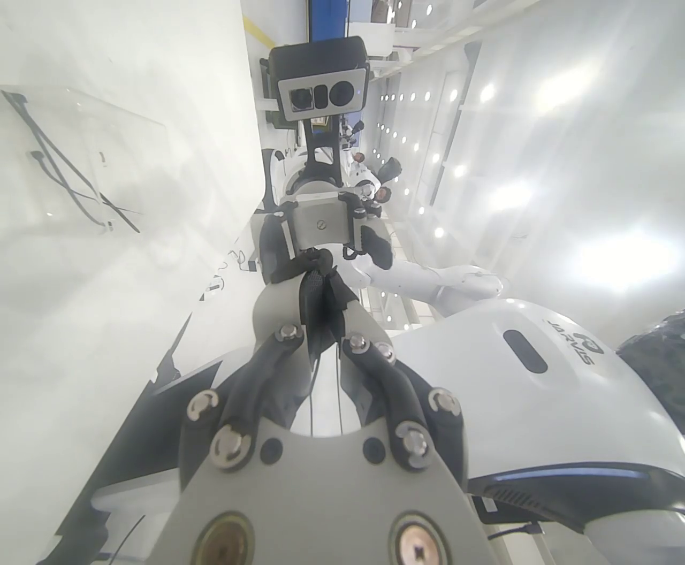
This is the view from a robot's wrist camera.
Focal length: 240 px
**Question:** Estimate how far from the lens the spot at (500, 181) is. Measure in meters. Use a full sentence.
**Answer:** The spot at (500, 181) lies at roughly 4.323 m from the camera.

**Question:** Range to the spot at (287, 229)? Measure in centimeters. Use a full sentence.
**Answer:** Relative to the camera, the spot at (287, 229) sits at a depth of 18.4 cm.

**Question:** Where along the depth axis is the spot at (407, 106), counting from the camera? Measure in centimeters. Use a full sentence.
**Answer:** The range from the camera to the spot at (407, 106) is 597.7 cm.

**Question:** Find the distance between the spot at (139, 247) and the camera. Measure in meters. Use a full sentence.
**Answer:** From where the picture was taken, the spot at (139, 247) is about 0.259 m away.

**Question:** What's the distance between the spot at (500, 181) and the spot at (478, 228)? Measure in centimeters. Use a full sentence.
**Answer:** The actual distance between the spot at (500, 181) and the spot at (478, 228) is close to 89.2 cm.

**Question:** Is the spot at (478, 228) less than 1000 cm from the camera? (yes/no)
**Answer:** yes

